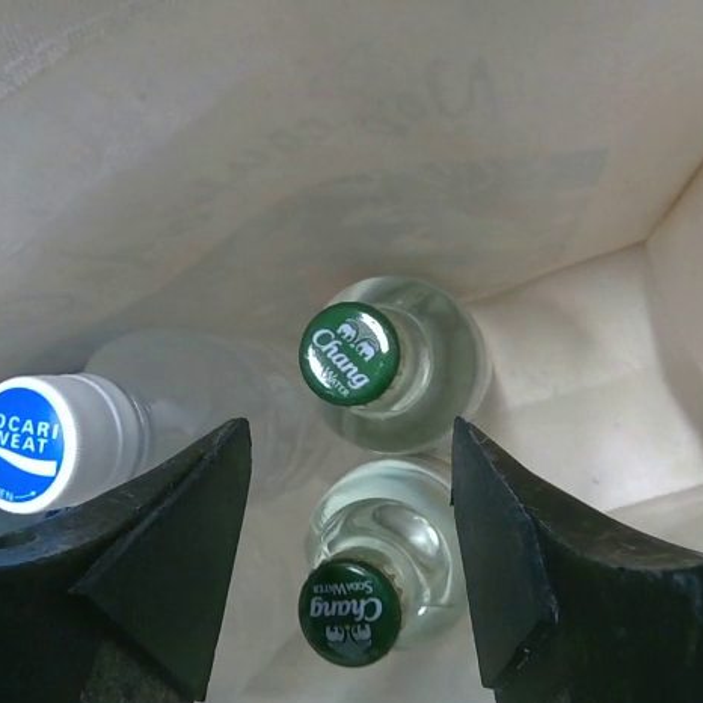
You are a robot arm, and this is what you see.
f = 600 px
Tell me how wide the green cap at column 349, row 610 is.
1.0 inches.

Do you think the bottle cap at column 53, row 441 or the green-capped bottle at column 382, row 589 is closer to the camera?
The bottle cap.

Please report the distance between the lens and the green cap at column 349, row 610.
5.8 inches.

